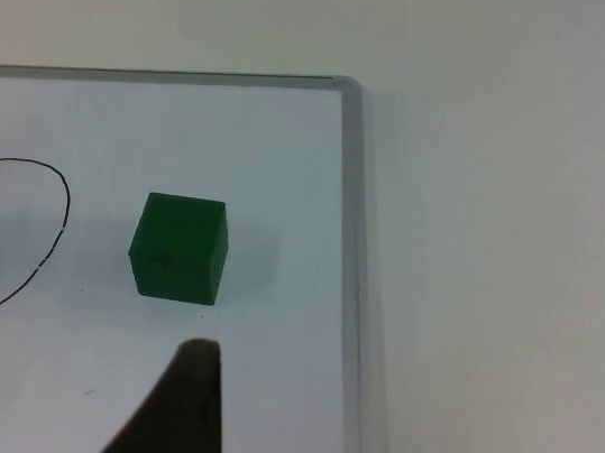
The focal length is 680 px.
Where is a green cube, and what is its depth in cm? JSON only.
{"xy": [179, 246], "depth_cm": 39.9}
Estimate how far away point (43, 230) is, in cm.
47.6
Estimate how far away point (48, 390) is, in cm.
39.6
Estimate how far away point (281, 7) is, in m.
0.658
